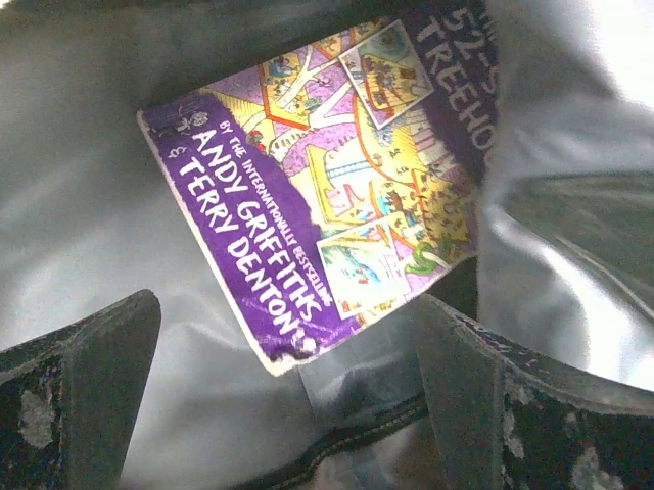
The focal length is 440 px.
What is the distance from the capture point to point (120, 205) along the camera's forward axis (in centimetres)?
18.3

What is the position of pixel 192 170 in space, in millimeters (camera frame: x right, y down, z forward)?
(-57, -31, 184)

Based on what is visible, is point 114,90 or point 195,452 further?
point 195,452

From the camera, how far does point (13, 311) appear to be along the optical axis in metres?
0.178

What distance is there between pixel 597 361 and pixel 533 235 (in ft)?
0.125

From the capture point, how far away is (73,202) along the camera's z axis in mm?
175

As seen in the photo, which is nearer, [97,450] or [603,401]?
[603,401]

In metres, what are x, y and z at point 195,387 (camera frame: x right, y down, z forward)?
(-0.064, 0.069, 0.210)

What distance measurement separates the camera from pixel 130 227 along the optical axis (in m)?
0.186

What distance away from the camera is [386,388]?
0.788ft

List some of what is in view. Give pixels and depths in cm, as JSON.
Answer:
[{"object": "purple book", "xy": [331, 194], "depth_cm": 20.1}]

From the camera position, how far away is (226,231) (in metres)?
0.188

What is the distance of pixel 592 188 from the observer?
10.5 cm

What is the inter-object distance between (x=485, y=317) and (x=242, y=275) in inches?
3.89

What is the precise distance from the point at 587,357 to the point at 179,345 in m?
0.163

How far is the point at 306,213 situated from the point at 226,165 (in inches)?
1.60

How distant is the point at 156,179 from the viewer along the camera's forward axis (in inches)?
7.37

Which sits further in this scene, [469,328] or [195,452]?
[195,452]
